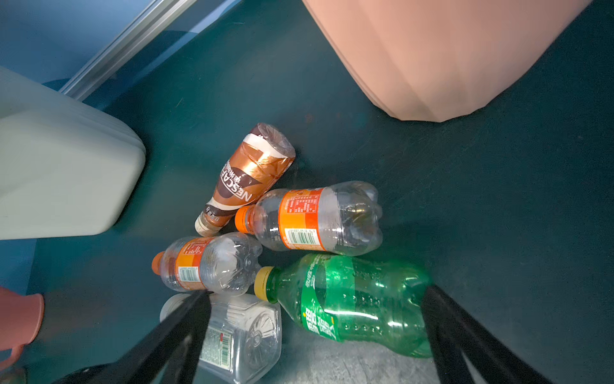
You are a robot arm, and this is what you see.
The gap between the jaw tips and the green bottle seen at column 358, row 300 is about 84 mm.
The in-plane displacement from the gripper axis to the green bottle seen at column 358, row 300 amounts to 40 mm to the right and 60 mm down.
